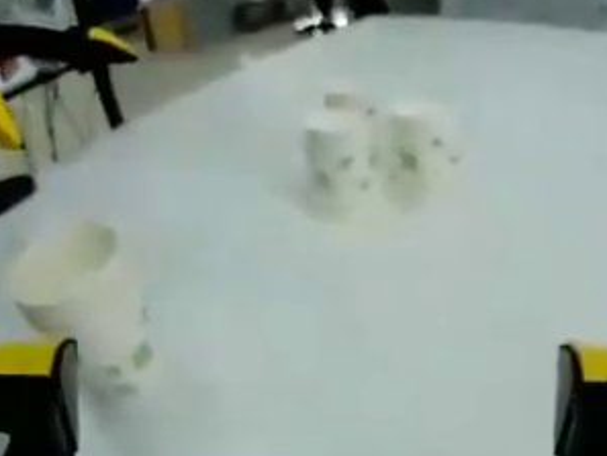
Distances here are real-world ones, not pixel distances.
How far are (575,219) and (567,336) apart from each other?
126 mm

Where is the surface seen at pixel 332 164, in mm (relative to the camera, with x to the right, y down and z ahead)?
(23, -51, 348)

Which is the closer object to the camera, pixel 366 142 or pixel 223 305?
pixel 223 305

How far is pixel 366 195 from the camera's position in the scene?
36.9 centimetres

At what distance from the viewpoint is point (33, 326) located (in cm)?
19.7

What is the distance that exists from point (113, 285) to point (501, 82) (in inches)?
23.67

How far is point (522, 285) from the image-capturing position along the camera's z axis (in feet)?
0.897

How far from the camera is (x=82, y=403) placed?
0.807 feet

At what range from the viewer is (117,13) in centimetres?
478.6

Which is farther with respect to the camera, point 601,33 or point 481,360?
point 601,33

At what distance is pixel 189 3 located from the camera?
15.355 feet

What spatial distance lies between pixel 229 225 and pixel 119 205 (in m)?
0.156

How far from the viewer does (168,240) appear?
0.392 metres

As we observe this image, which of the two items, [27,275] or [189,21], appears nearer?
[27,275]

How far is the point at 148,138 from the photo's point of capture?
62.5 centimetres

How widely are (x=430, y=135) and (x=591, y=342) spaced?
7.91 inches

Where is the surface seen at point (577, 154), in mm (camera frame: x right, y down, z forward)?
(288, -67, 387)

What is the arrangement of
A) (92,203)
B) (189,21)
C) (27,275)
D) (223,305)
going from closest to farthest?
(27,275), (223,305), (92,203), (189,21)

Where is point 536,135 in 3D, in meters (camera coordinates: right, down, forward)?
(0.265, -0.096, 0.434)

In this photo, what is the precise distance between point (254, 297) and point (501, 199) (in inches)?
8.90

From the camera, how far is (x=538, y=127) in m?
0.449

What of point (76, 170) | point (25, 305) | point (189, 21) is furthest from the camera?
point (189, 21)

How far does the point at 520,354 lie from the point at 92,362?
0.245 m
